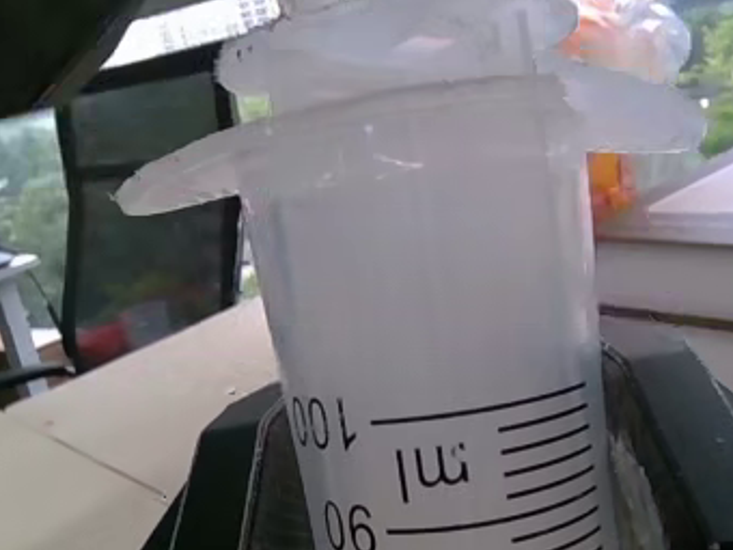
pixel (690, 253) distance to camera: 31.7 centimetres.
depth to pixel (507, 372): 7.6 centimetres.
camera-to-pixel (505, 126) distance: 7.5 centimetres.
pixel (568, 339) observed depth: 7.9 centimetres.
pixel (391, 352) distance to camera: 7.5 centimetres.
